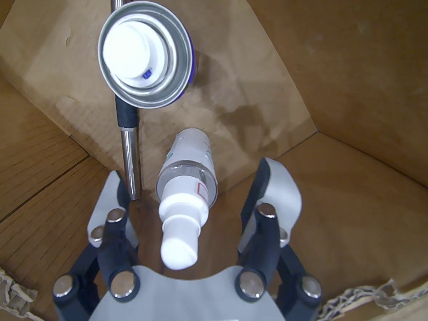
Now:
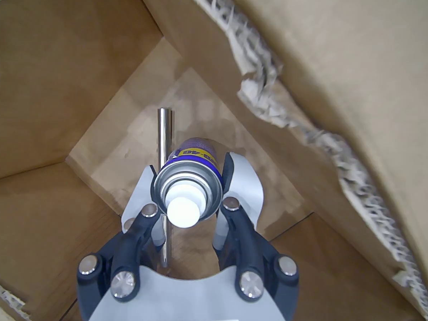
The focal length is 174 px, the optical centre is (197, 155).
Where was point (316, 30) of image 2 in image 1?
out of view
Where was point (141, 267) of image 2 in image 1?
on the gripper
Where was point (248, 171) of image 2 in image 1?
moved
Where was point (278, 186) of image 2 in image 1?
[281, 93]
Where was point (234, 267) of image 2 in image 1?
on the gripper
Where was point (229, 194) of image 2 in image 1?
moved
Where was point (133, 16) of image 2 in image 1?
out of view
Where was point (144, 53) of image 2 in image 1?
out of view
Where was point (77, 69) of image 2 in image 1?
out of view
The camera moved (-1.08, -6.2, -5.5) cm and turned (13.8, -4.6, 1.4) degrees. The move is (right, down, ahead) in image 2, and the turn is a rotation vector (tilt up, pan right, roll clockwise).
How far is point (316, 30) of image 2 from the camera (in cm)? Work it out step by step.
In image 1: out of view, so can't triangulate
Depth by eye ≈ 5.3 cm
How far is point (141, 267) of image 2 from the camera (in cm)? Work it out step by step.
In image 1: it moves with the camera, so can't triangulate
Depth by eye ≈ 6.5 cm
